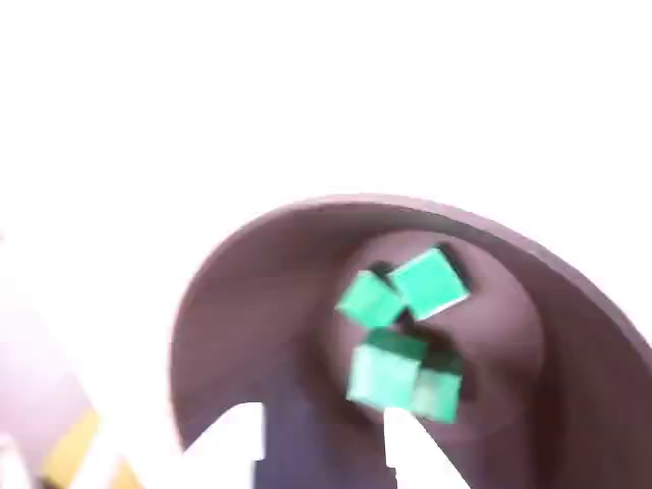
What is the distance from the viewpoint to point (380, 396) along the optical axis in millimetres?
150

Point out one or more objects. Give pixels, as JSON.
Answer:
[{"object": "pot", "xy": [255, 306]}]

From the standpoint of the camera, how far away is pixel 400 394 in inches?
5.75
